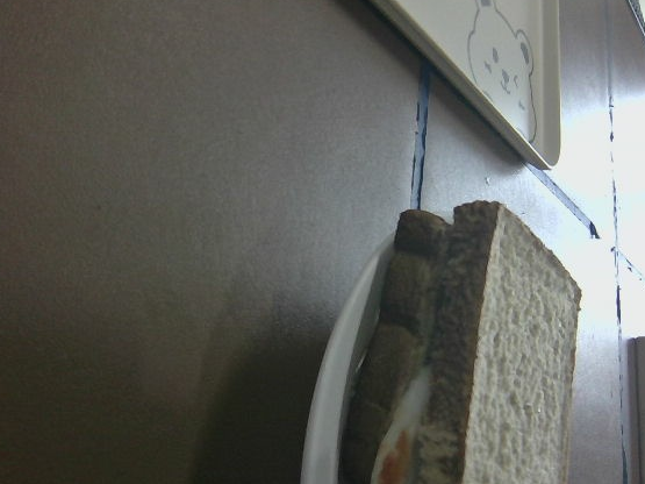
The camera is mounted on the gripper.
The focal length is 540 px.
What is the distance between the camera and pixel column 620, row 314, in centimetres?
54.5
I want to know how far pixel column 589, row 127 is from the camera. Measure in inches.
20.8
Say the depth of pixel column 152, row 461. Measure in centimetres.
14.8
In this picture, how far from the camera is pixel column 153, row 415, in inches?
5.9
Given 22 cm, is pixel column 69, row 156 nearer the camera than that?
yes
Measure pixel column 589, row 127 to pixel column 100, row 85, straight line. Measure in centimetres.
50.2
